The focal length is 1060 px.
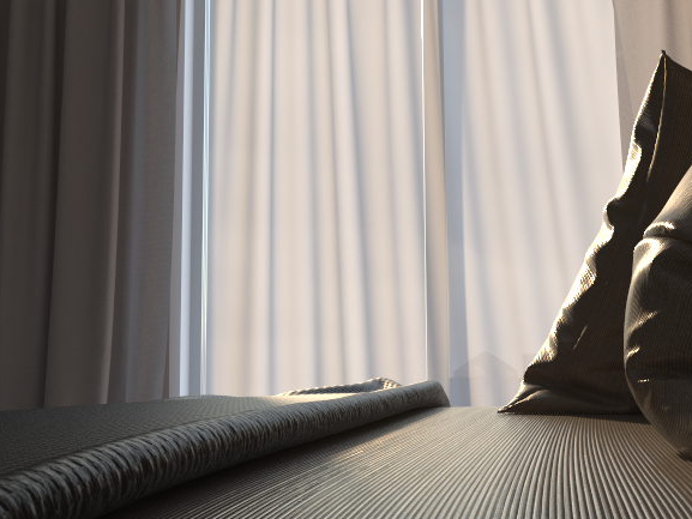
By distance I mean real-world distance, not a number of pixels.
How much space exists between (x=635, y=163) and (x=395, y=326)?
2.22 m

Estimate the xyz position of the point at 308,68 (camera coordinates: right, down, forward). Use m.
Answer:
(-0.12, -0.63, 3.46)

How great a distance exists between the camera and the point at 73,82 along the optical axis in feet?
11.2

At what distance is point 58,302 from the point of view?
3.28 m

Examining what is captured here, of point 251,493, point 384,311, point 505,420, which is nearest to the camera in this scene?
point 251,493

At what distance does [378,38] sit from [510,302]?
96 centimetres

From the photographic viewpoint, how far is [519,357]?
335 cm

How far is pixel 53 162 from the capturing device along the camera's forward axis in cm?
342

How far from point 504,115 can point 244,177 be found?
0.88 meters

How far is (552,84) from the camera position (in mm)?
3467

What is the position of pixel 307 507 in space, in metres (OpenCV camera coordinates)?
(-0.02, 0.11, 0.49)

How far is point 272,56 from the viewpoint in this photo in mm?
3506

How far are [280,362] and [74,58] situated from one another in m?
1.18

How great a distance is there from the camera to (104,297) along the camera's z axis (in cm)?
327

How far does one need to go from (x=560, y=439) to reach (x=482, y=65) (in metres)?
2.71

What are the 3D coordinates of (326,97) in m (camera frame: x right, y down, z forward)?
(-0.06, -0.53, 3.42)

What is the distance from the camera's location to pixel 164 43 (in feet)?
11.4

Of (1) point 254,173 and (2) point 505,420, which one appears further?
(1) point 254,173

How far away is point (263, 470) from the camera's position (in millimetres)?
653

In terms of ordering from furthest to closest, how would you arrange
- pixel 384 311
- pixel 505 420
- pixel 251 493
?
pixel 384 311 → pixel 505 420 → pixel 251 493

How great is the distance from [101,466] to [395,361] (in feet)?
9.56

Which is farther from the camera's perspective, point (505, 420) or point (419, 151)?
point (419, 151)

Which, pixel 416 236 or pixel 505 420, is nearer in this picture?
pixel 505 420
